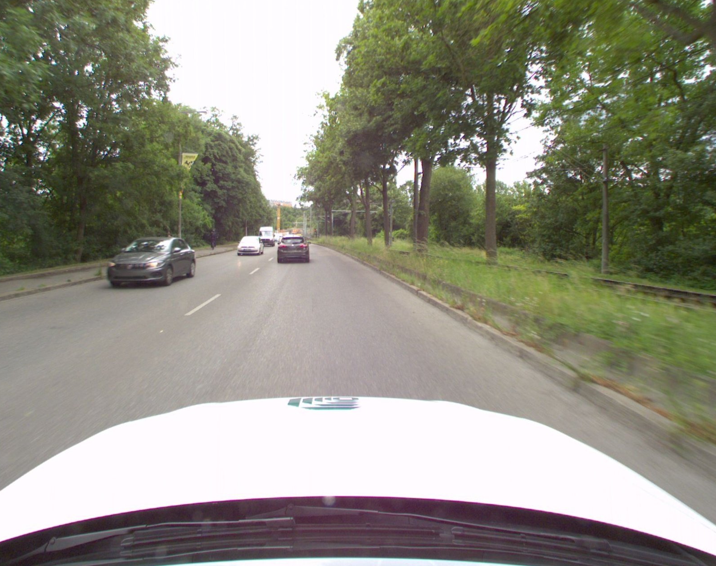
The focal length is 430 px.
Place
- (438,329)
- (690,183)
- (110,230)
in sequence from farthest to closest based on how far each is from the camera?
(110,230)
(690,183)
(438,329)

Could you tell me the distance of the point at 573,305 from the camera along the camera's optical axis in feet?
20.0

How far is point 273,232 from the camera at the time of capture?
56.7m

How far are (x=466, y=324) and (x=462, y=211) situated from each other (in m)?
44.6

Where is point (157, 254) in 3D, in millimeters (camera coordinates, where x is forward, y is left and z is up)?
(13141, 6357, 853)

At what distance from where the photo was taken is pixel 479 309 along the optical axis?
7406 mm

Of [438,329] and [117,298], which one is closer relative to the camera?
[438,329]

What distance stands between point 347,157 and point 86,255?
15428mm

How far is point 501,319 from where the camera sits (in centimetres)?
695

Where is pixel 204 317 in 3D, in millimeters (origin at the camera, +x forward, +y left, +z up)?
(7865, 2836, -626)

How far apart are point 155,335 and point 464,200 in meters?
46.7

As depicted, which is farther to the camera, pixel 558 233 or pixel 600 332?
pixel 558 233

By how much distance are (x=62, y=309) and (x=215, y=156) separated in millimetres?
42348

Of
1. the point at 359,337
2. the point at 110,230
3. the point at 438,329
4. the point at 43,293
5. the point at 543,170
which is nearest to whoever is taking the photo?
the point at 359,337

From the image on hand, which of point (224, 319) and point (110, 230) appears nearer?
point (224, 319)

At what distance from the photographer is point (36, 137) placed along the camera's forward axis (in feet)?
78.1

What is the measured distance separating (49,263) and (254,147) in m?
45.5

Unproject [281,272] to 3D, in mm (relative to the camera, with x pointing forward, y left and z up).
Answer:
(17100, 3079, 408)

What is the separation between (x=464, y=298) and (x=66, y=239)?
20151 mm

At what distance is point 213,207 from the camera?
46850 millimetres

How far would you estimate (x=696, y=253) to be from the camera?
69.0ft

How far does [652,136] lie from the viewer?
766 centimetres

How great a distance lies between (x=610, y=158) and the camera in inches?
1048
